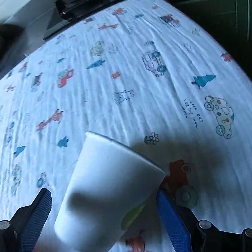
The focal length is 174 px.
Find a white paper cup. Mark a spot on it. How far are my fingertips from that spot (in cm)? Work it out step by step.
Where the fingertips would meet: at (103, 194), depth ≈ 12.9 cm
White paper cup: at (105, 196), depth ≈ 11.2 cm
Forward = object depth - fingertip depth = 11.2 - 12.9 = -1.7 cm
Right of the fingertips ≈ 0.1 cm
Down from the fingertips ≈ -0.3 cm
Straight-line distance = √(forward² + right² + down²) = √((-1.7)² + 0.1² + (-0.3)²) = 1.7 cm
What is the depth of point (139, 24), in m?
0.26
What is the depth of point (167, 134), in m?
0.17
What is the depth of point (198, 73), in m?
0.17
